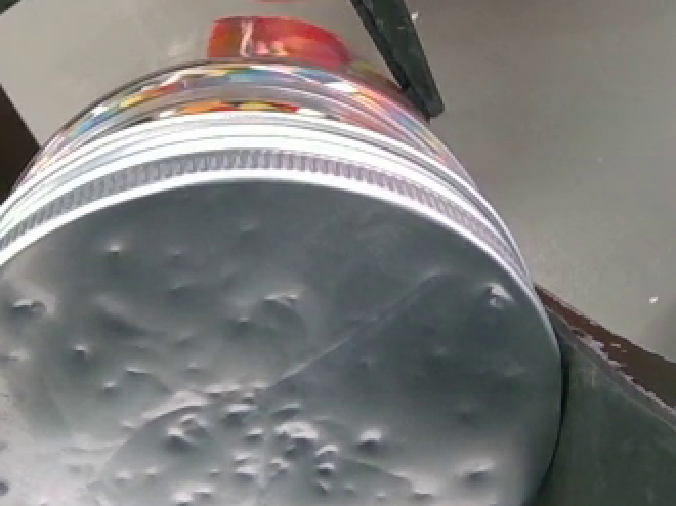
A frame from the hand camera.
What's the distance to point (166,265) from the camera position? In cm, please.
9.1 centimetres from the camera.
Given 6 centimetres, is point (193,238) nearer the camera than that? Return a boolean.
False
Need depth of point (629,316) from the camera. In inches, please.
Depth: 15.0 inches.
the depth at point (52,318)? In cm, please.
Close to 9.3 centimetres.
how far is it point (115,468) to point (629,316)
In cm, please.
About 31.7 centimetres, straight-line.
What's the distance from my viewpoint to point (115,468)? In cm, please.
Roughly 10.7 centimetres.
